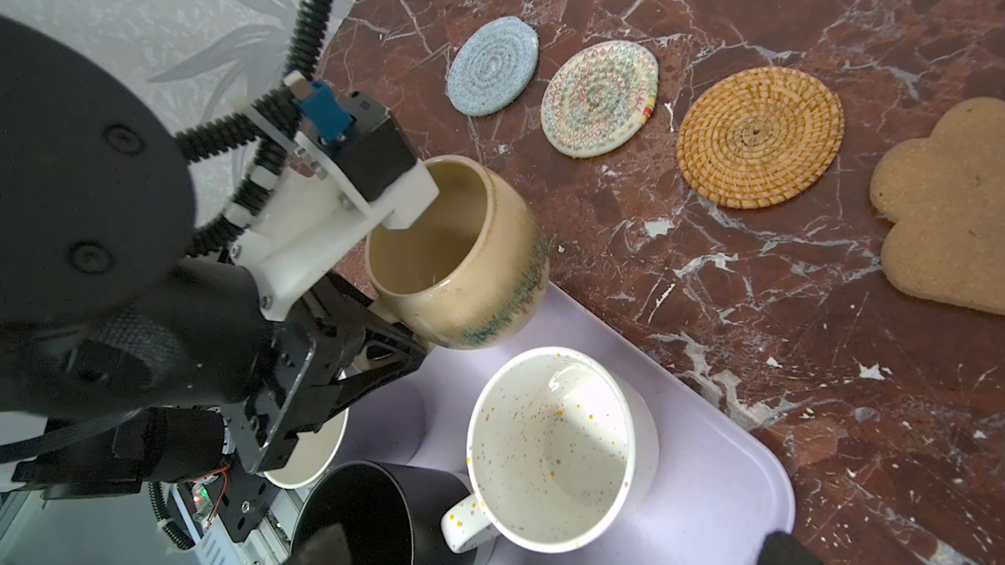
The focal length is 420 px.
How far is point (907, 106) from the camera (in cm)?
26.9
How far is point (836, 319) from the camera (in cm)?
25.4
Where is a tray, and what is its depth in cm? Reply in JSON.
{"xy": [692, 515], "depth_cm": 25.2}
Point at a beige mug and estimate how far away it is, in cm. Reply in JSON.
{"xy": [476, 272], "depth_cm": 21.1}
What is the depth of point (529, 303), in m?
0.242
